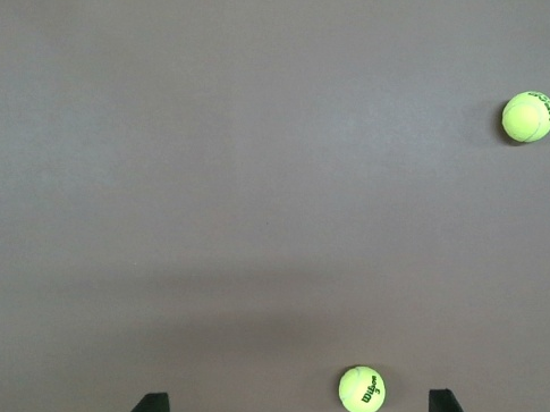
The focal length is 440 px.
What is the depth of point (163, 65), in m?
0.62
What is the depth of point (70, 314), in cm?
66.9
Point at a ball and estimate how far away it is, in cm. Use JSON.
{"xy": [529, 112], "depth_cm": 57.4}
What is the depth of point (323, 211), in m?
0.65
